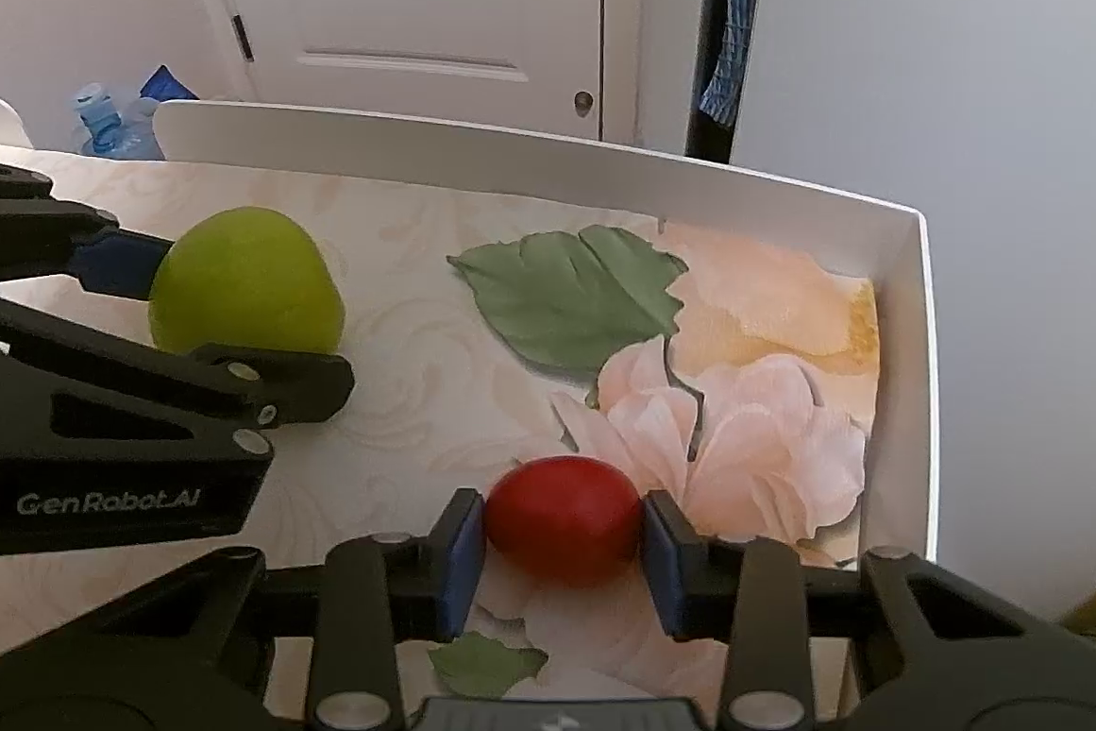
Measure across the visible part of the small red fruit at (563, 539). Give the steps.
True size ≈ 2.6 cm
Opposite edges: (563, 456), (563, 587)
Apparent size = 587 − 456 = 131 px
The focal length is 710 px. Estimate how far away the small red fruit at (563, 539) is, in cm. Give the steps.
Distance from the camera = focal length × true size ÷ apparent size = 710 × 2.6 ÷ 131 = 14.1 cm
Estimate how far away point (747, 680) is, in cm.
6.3
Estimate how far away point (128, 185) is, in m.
0.246
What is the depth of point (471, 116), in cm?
131.5
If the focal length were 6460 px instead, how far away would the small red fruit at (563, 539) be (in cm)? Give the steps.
Distance from the camera = focal length × true size ÷ apparent size = 6460 × 2.6 ÷ 131 = 128.2 cm
